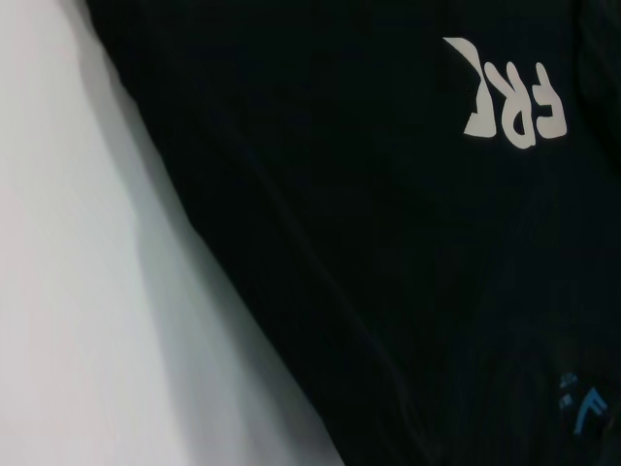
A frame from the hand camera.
i need the depth for the point at [495, 62]
Answer in inches.
13.0
Is the point at [561, 41] farther from the camera than the point at [109, 434]? Return a boolean.
True
Depth of the point at [59, 109] from the viewer (inches)?
7.2
How much depth separates the point at [97, 17] from the point at [597, 109] (inches)?
7.4
How far from the camera would you say the point at [403, 53] is (inches)?
11.1
Straight-line distance, the point at [109, 434] to the point at [403, 53] (inches)?
8.2
